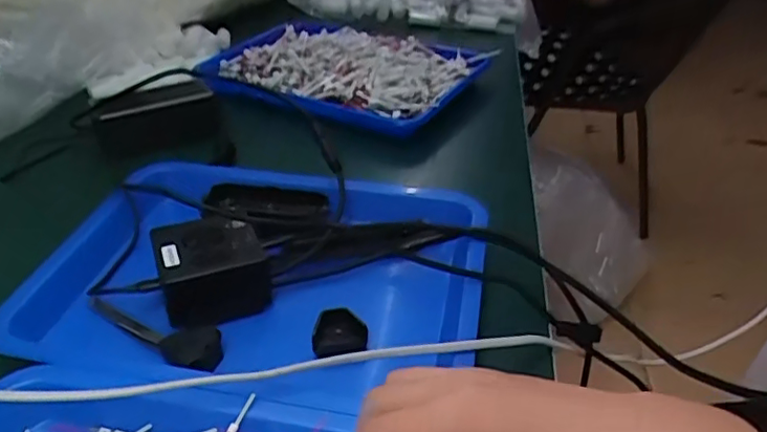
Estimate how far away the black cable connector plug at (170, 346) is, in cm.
44.0
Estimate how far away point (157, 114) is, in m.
0.620
